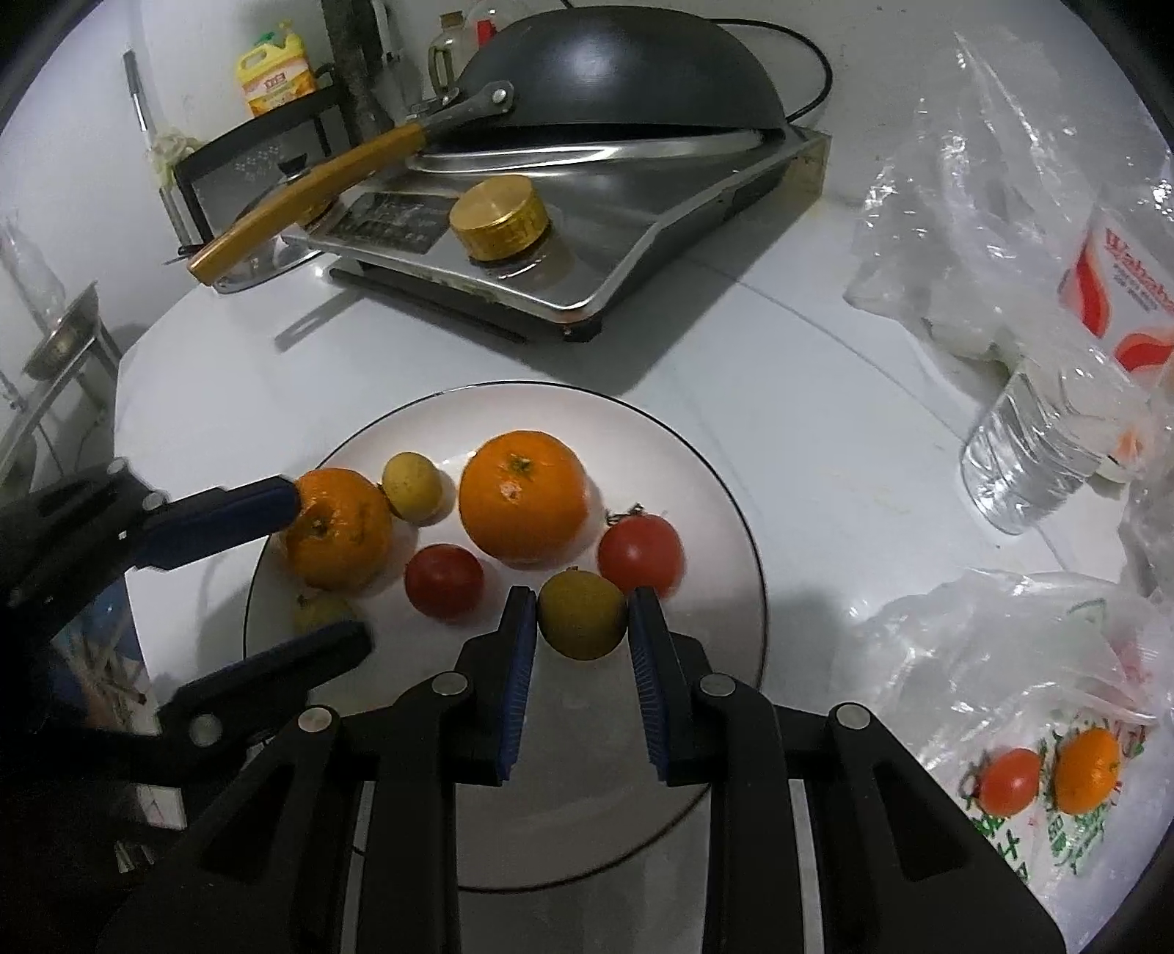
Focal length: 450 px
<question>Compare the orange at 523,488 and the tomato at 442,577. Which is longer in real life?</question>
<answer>the orange</answer>
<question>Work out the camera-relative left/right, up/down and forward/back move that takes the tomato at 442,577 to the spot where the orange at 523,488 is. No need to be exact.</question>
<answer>right: 0.03 metres, up: 0.03 metres and forward: 0.00 metres</answer>
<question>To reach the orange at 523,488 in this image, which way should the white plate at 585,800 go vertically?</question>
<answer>up</answer>
